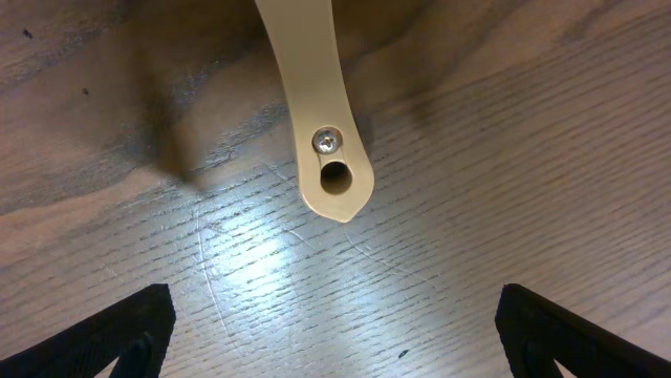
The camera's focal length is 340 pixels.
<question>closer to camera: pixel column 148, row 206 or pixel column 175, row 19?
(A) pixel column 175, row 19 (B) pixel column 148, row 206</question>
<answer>(A) pixel column 175, row 19</answer>
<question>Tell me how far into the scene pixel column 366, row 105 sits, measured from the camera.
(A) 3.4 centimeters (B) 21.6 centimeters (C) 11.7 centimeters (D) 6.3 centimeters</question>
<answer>(C) 11.7 centimeters</answer>
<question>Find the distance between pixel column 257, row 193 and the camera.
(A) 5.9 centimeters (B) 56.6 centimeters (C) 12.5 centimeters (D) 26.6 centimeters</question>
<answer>(C) 12.5 centimeters</answer>
